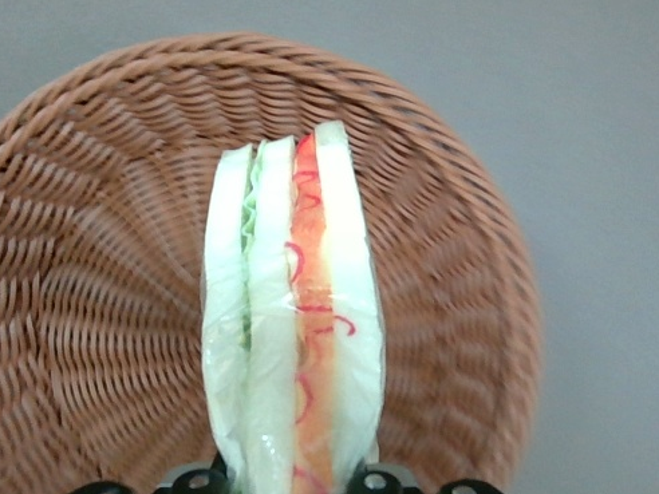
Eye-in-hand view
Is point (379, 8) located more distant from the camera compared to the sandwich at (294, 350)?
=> Yep
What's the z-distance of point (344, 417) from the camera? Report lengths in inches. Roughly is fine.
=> 5in
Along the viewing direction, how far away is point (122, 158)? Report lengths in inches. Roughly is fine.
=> 11in
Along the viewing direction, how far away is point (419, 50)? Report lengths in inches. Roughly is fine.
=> 12in
